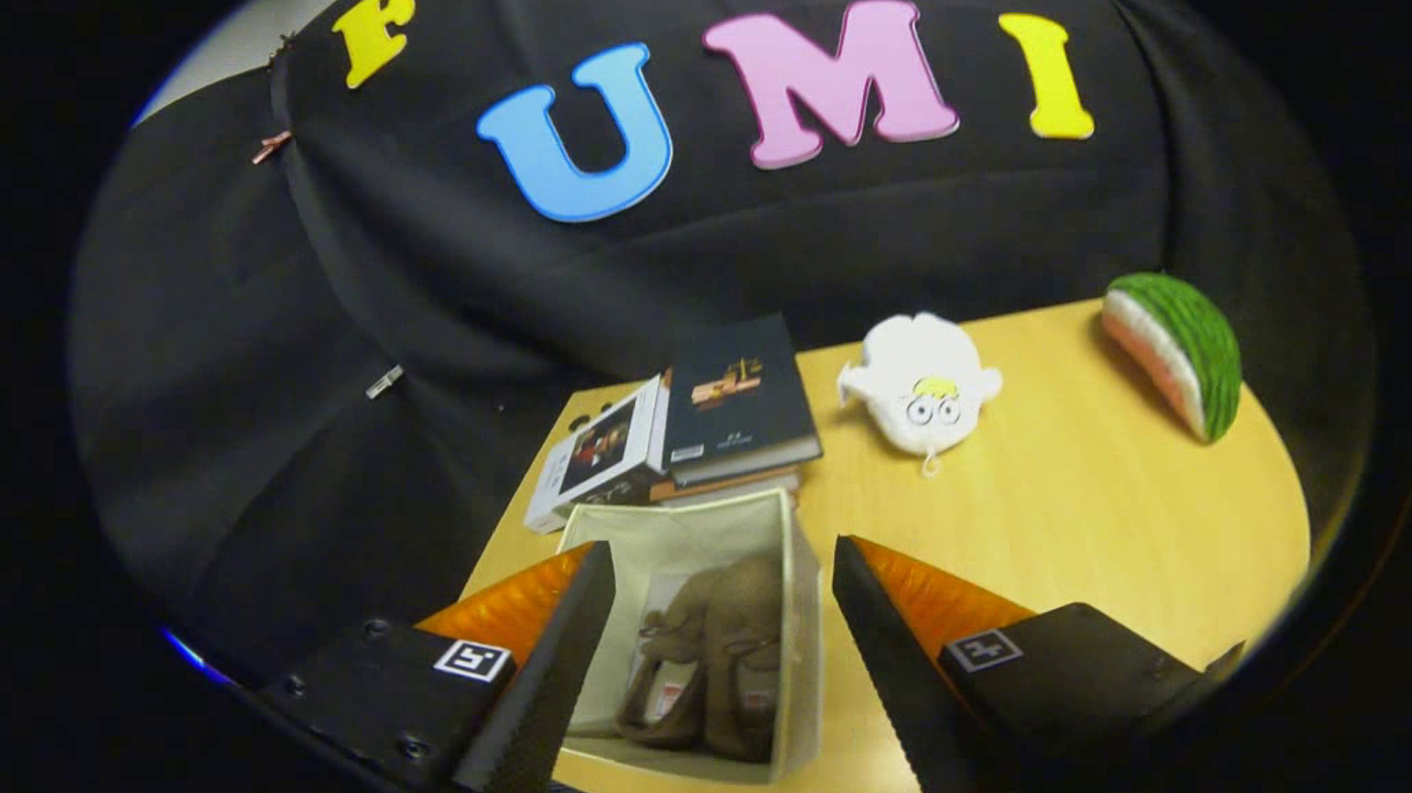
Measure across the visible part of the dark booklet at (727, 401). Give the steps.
Physical size: about 16.3 cm
Edges: (668, 416), (803, 384)
Apparent size = sqrt((803 - 668)^2 + (416 - 384)^2) = 139 px
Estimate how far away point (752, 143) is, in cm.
62.2
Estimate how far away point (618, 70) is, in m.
0.54
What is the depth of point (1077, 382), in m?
0.49
